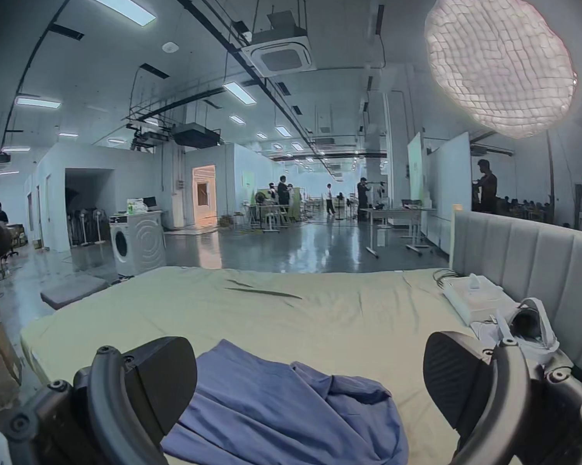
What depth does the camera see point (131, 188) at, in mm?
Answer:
Around 6136 mm.
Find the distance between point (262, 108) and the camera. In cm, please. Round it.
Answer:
Looks like 667 cm.
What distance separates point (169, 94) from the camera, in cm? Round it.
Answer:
I'd estimate 563 cm.
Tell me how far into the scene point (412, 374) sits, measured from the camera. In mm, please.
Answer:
About 410 mm from the camera.
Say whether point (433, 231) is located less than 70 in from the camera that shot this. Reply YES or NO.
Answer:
NO
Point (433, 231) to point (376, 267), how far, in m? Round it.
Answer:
Looks like 1.81 m.
